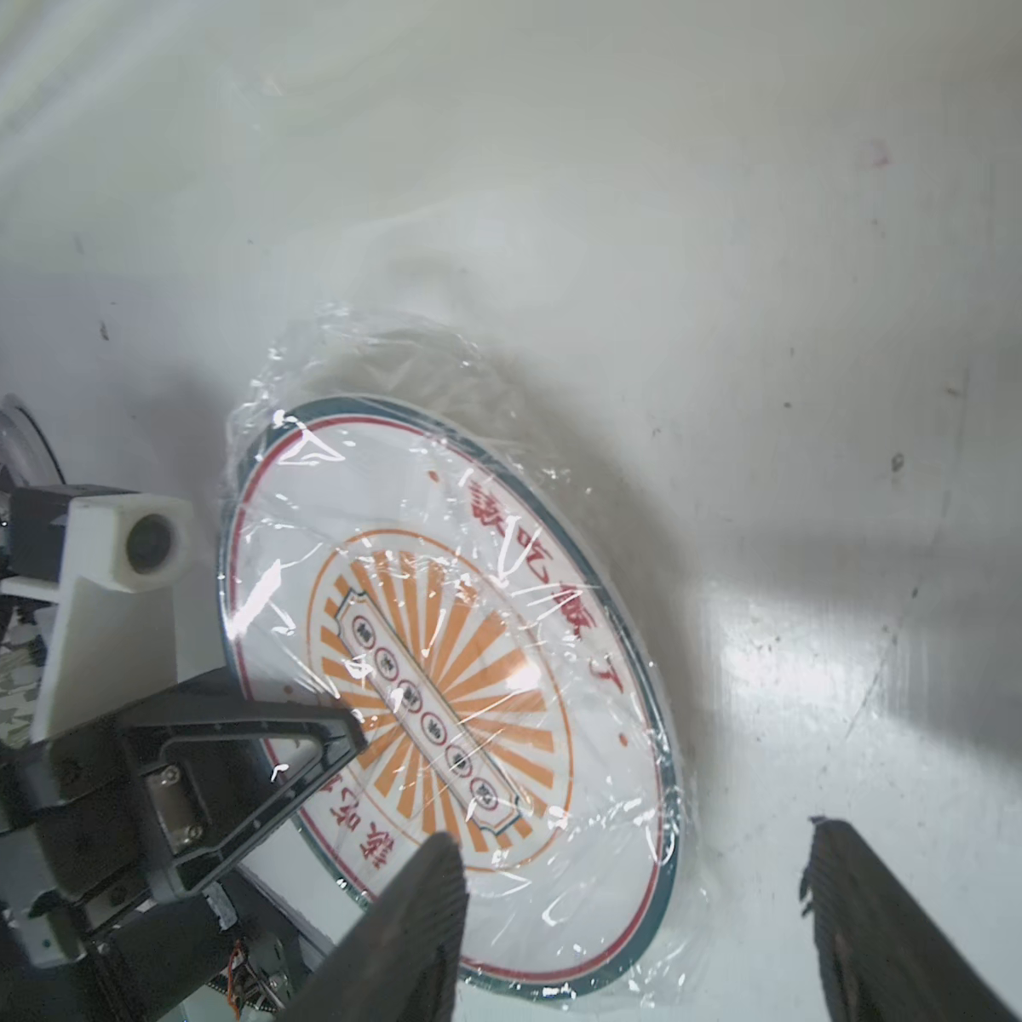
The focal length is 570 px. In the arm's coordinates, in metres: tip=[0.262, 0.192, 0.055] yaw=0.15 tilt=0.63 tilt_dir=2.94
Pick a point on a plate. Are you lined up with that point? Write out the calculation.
Plate: at (544, 709)
Spot straight below the gripper: (713, 706)
Error right in the image ≈ -0.043 m
Error up in the image ≈ -0.013 m
Image right, in the arm's axes = (cos(yaw), sin(yaw)) = (cos(0.15), sin(0.15)) = (0.989, 0.149)
Image up, in the arm's axes = (-sin(yaw), cos(yaw)) = (-0.149, 0.989)
Move = error right * image right + error up * image up = -0.043 * (0.989, 0.149) + (-0.013) * (-0.149, 0.989) = (-0.041, -0.019) m
New position = tip + move = (0.262, 0.192) + (-0.041, -0.019) = (0.221, 0.173) m
Length of the move = sqrt((-0.041)^2 + (-0.019)^2) = 0.045 m
Lined up (within 0.02 m)? 0.045 >= 0.02, so no
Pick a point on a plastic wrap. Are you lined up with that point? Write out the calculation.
Plastic wrap: at (310, 355)
Spot straight below the gripper: (713, 706)
Error right in the image ≈ -0.141 m
Error up in the image ≈ 0.074 m
Image right, in the arm's axes = (cos(yaw), sin(yaw)) = (cos(0.15), sin(0.15)) = (0.989, 0.149)
Image up, in the arm's axes = (-sin(yaw), cos(yaw)) = (-0.149, 0.989)
Move = error right * image right + error up * image up = -0.141 * (0.989, 0.149) + 0.074 * (-0.149, 0.989) = (-0.150, 0.052) m
New position = tip + move = (0.262, 0.192) + (-0.150, 0.052) = (0.112, 0.244) m
Length of the move = sqrt((-0.150)^2 + 0.052^2) = 0.159 m
Lined up (within 0.02 m)? 0.159 >= 0.02, so no
